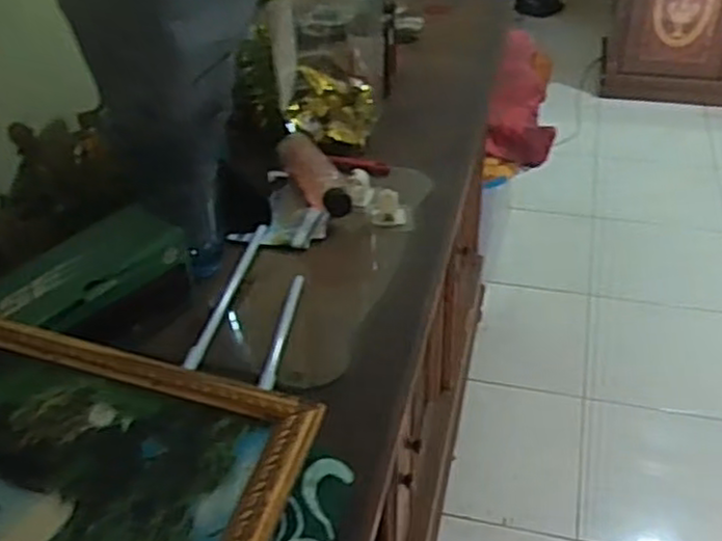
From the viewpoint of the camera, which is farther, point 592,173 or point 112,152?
point 592,173

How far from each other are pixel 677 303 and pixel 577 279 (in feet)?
0.907

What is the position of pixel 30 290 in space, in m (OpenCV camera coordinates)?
(-0.281, 0.017, 0.658)

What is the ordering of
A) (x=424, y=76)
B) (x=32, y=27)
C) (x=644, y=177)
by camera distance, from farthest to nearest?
1. (x=644, y=177)
2. (x=424, y=76)
3. (x=32, y=27)

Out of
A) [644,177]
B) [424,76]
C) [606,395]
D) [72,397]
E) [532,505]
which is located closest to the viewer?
[72,397]

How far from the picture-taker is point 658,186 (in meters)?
2.633

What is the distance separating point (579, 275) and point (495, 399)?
586 millimetres

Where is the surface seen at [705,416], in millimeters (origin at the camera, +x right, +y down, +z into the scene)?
(823, 349, 1851)

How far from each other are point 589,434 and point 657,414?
0.645 feet

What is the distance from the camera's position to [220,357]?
779mm

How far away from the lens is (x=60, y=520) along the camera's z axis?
1.708 feet

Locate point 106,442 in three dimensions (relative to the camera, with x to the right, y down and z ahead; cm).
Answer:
(-18.5, 12.5, 56.0)

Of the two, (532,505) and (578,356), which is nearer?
(532,505)

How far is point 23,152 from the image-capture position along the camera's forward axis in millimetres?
809

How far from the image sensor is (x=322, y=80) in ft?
3.624

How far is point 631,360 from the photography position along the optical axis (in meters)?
1.989

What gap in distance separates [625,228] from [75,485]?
2.160 meters

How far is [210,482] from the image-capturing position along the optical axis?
1.797ft

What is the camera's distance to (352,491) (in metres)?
0.608

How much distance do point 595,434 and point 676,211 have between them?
3.261 feet

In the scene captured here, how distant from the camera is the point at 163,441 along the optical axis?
569mm

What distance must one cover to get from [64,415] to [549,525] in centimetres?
128.8

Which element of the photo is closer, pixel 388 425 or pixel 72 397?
pixel 72 397
